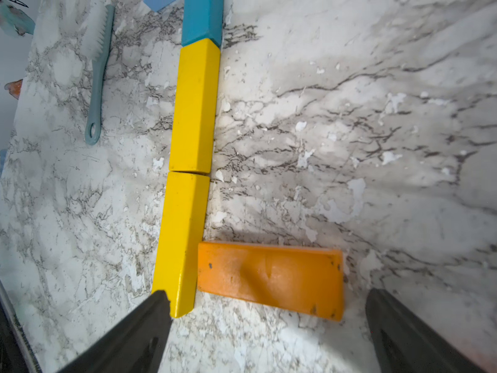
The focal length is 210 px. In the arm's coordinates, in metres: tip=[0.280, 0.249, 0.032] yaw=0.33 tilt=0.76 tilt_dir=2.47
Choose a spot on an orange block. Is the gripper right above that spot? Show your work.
Orange block: pixel (290, 277)
Spot straight below the gripper: (277, 294)
Error right in the image: about 0.007 m
Error up in the image: about 0.008 m
Image right, in the arm's axes = (cos(yaw), sin(yaw)) = (cos(0.33), sin(0.33)) = (0.946, 0.324)
Image up, in the arm's axes = (-sin(yaw), cos(yaw)) = (-0.324, 0.946)
Move = error right * image right + error up * image up = 0.007 * (0.946, 0.324) + 0.008 * (-0.324, 0.946) = (0.004, 0.010) m
New position = tip + move = (0.280, 0.249) + (0.004, 0.010) = (0.284, 0.259) m
Length of the move = sqrt(0.004^2 + 0.010^2) = 0.011 m
Lined up (within 0.02 m)? 0.011 < 0.02, so yes
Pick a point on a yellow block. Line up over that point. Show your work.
Yellow block: pixel (191, 156)
Spot straight below the gripper: (277, 294)
Error right in the image: about -0.066 m
Error up in the image: about 0.076 m
Image right, in the arm's axes = (cos(yaw), sin(yaw)) = (cos(0.33), sin(0.33)) = (0.946, 0.324)
Image up, in the arm's axes = (-sin(yaw), cos(yaw)) = (-0.324, 0.946)
Move = error right * image right + error up * image up = -0.066 * (0.946, 0.324) + 0.076 * (-0.324, 0.946) = (-0.087, 0.051) m
New position = tip + move = (0.280, 0.249) + (-0.087, 0.051) = (0.193, 0.300) m
Length of the move = sqrt((-0.087)^2 + 0.051^2) = 0.101 m
Lined up before the move (within 0.02 m)? 0.101 >= 0.02, so no
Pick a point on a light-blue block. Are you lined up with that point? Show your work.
Light-blue block: pixel (203, 21)
Spot straight below the gripper: (277, 294)
Error right in the image: about -0.058 m
Error up in the image: about 0.170 m
Image right, in the arm's axes = (cos(yaw), sin(yaw)) = (cos(0.33), sin(0.33)) = (0.946, 0.324)
Image up, in the arm's axes = (-sin(yaw), cos(yaw)) = (-0.324, 0.946)
Move = error right * image right + error up * image up = -0.058 * (0.946, 0.324) + 0.170 * (-0.324, 0.946) = (-0.110, 0.142) m
New position = tip + move = (0.280, 0.249) + (-0.110, 0.142) = (0.170, 0.391) m
Length of the move = sqrt((-0.110)^2 + 0.142^2) = 0.180 m
Lined up (within 0.02 m)? 0.180 >= 0.02, so no
